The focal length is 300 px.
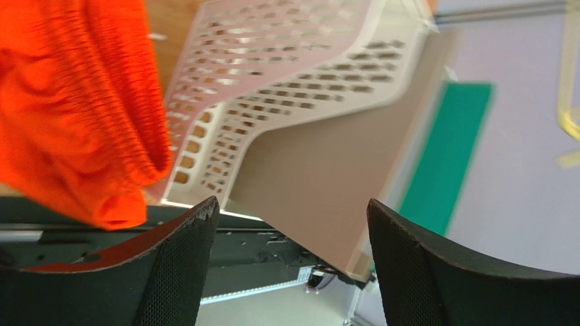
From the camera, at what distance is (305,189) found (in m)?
0.296

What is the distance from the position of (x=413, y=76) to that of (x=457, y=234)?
72.0cm

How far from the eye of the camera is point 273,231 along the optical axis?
594 mm

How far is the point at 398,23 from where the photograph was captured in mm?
282

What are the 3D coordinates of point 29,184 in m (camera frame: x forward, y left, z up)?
(0.290, 0.264, -0.019)

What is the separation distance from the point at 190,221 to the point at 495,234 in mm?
892

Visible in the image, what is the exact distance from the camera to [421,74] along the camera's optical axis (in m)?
0.264

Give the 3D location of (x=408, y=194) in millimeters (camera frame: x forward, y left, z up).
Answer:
(316, -123, -30)

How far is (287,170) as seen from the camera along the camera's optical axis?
13.10 inches

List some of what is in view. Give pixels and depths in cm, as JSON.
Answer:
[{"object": "shorts", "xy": [74, 115], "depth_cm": 25.3}]

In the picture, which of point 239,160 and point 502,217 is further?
point 502,217

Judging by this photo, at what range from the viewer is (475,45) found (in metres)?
0.878

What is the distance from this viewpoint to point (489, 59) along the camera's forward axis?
2.781 feet

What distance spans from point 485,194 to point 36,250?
942 mm

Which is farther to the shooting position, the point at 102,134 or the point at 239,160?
the point at 239,160

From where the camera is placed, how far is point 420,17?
0.873 ft

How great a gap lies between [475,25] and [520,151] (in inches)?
16.01

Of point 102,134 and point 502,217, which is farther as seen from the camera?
point 502,217
